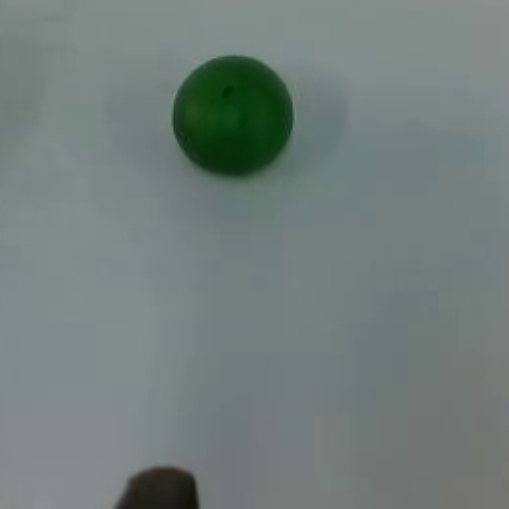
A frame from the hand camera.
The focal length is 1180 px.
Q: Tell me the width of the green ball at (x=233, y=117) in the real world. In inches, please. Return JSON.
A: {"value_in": 1.7}
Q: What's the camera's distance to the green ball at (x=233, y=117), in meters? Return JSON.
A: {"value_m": 0.423}
